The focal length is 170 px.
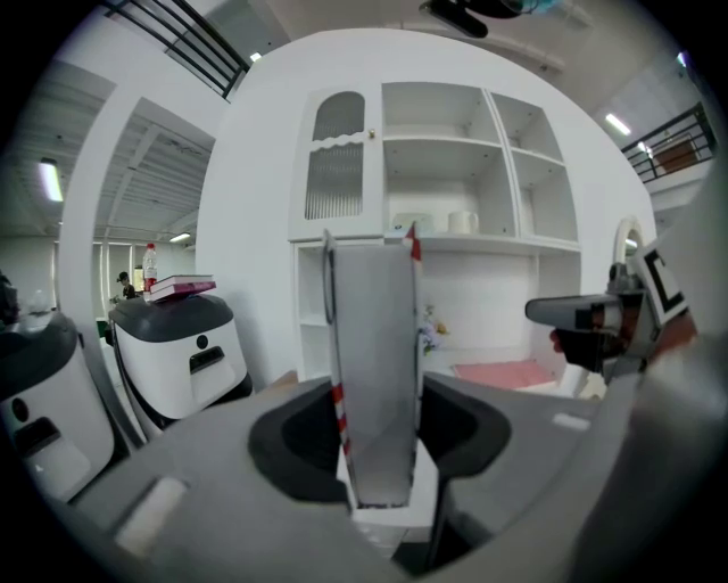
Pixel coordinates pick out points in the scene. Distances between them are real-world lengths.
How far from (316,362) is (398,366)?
2.179ft

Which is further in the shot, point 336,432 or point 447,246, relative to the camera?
point 447,246

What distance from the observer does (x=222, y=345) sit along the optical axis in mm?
602

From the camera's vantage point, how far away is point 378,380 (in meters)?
0.088

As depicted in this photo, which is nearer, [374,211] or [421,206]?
[374,211]

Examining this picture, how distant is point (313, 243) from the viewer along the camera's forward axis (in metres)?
0.517

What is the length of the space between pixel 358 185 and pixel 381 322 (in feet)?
1.637

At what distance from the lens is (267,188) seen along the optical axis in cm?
78.9

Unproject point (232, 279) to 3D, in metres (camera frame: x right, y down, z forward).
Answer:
(-0.813, -0.066, 0.881)

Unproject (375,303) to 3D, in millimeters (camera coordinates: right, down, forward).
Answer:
(4, 7, 86)

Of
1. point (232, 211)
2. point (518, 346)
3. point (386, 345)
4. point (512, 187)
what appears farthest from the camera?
point (232, 211)

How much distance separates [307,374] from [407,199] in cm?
81.1

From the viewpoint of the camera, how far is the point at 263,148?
2.550 feet

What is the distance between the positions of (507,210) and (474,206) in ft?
0.752

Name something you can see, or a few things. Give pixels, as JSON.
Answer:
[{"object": "shelf", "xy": [455, 246]}]

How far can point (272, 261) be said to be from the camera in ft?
2.682

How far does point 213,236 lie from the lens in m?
0.895

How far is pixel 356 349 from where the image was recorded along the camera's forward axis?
8.8 centimetres
